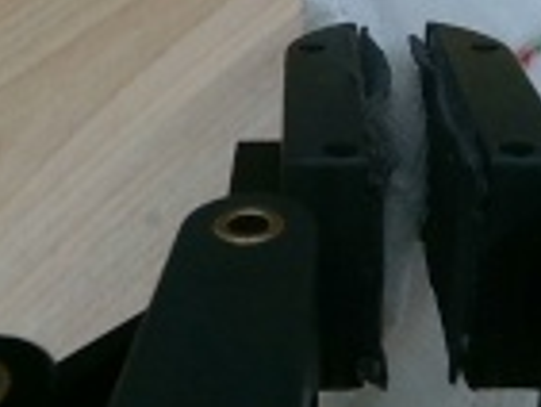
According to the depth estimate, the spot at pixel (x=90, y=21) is 176 mm from the camera.
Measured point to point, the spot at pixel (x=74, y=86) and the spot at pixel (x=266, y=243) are 107 mm apart.
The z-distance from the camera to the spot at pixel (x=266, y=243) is 73 mm.
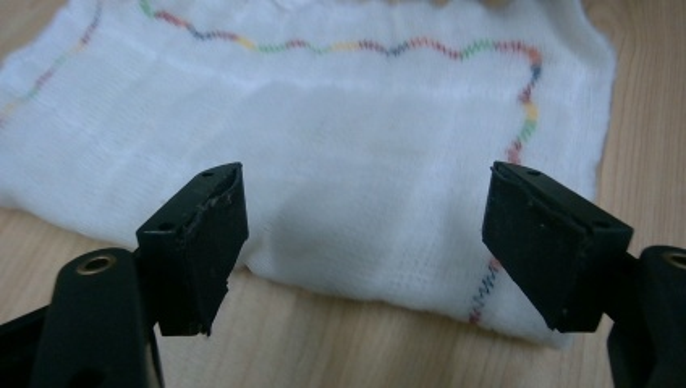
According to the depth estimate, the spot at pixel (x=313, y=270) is 128 mm from the camera.
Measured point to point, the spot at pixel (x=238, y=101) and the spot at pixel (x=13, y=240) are 109 mm apart.
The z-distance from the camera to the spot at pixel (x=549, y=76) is 154 mm.
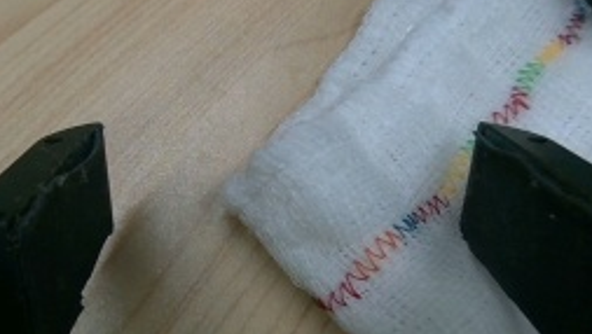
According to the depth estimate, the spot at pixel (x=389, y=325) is 89 mm from the camera.
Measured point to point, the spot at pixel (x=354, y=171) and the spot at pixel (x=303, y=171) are 10 mm apart.
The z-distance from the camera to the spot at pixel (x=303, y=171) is 93 mm.
